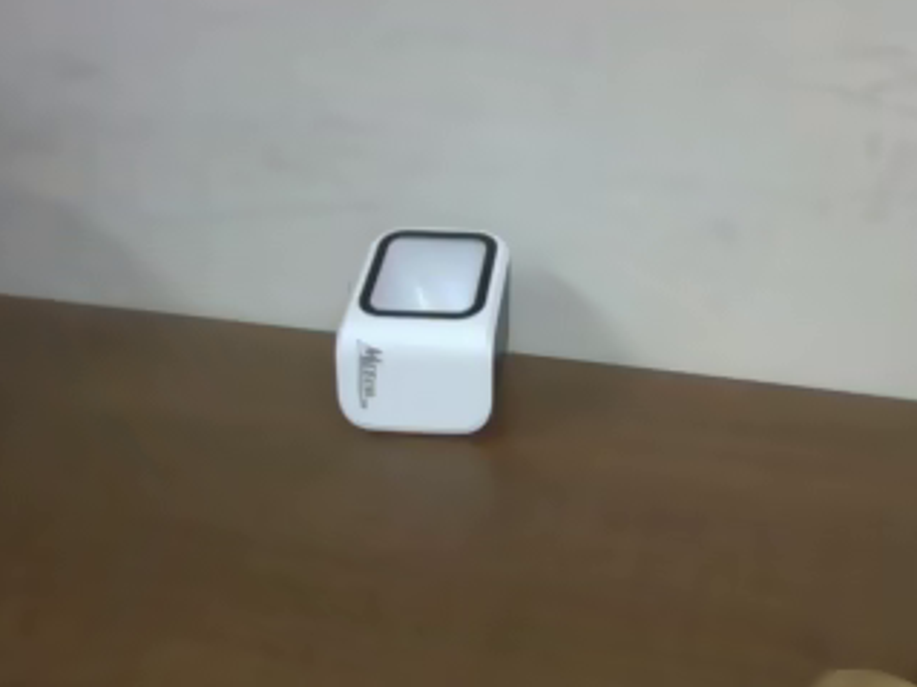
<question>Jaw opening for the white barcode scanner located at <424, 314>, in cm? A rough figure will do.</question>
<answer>9 cm.</answer>
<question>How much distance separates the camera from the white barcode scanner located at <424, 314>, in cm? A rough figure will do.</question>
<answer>54 cm.</answer>
